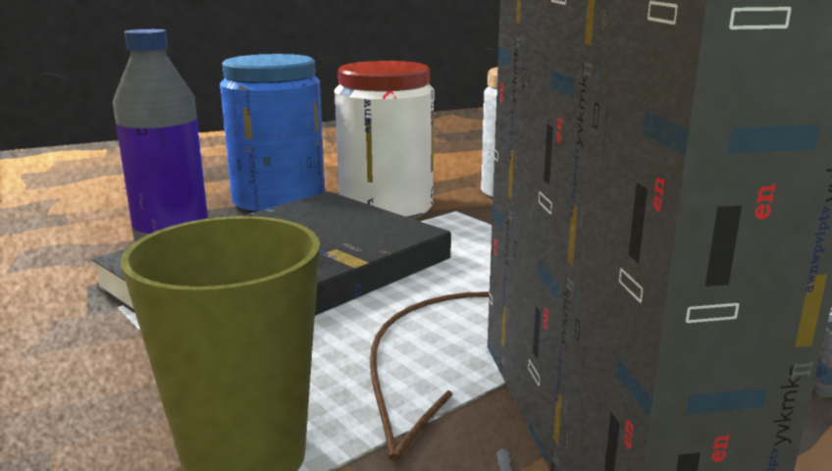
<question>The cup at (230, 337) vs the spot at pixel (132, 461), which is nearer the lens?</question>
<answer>the cup at (230, 337)</answer>
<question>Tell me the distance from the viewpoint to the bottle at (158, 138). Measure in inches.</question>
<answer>about 22.1 inches</answer>
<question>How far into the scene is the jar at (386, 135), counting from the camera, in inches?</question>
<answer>about 24.4 inches</answer>
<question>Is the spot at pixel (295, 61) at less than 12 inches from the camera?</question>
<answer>no</answer>
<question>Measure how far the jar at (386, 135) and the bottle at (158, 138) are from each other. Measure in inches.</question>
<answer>about 7.2 inches</answer>
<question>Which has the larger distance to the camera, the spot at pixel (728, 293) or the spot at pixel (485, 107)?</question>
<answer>the spot at pixel (485, 107)</answer>
